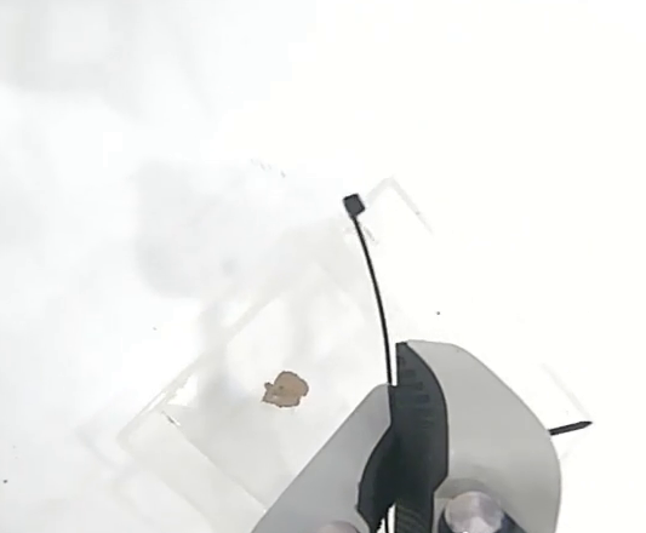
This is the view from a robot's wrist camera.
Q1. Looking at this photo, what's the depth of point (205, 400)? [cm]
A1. around 18.8 cm

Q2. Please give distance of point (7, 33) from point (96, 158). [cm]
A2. around 3.9 cm

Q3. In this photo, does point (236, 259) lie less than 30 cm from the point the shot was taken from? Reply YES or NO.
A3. YES

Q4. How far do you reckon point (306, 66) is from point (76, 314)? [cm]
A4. around 10.1 cm

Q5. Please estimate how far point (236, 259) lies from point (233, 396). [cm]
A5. around 4.3 cm

